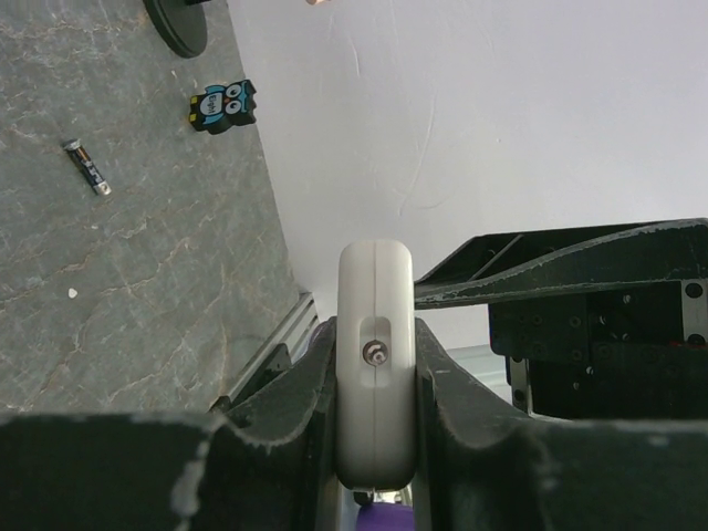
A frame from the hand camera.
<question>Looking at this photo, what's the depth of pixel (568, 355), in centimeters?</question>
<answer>21.0 cm</answer>
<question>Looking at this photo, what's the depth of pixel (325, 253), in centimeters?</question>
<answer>83.9 cm</answer>
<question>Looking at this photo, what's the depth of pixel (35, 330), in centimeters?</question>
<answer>28.8 cm</answer>
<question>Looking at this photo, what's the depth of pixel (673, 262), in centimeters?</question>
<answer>16.4 cm</answer>
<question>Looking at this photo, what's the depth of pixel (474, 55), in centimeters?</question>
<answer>73.4 cm</answer>
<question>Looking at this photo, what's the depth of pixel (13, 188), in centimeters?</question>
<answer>29.1 cm</answer>
